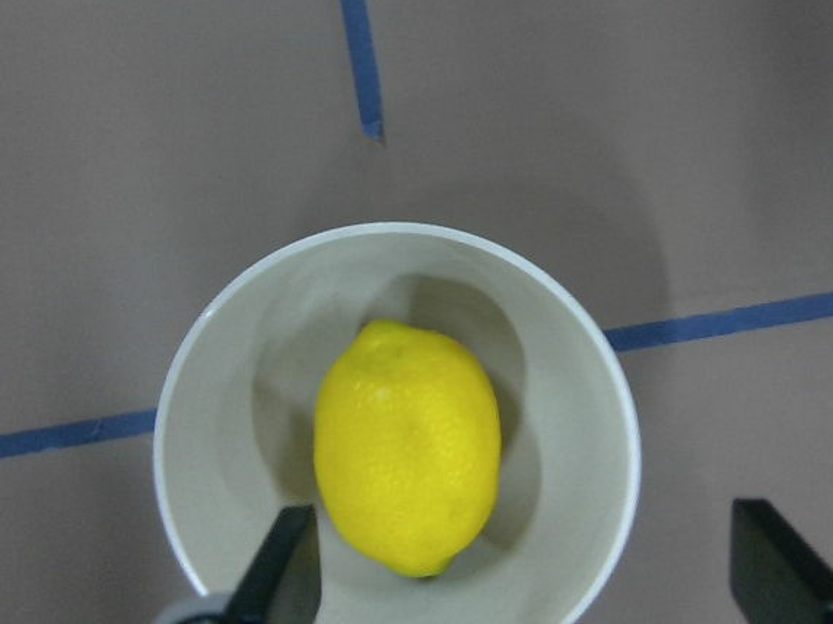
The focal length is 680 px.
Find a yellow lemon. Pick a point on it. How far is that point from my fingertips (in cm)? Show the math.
Where the fingertips would meet: pixel (519, 518), depth ≈ 16.0 cm
Yellow lemon: pixel (406, 416), depth ≈ 23.0 cm
Ahead = object depth - fingertip depth = 23.0 - 16.0 = 7.0 cm
Right of the fingertips ≈ -3.3 cm
Down from the fingertips ≈ -0.9 cm
Total distance = √(ahead² + right² + down²) = √(7.0² + (-3.3)² + (-0.9)²) = 7.8 cm
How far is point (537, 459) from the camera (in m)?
0.273
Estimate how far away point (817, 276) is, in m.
0.269
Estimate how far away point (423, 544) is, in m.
0.232
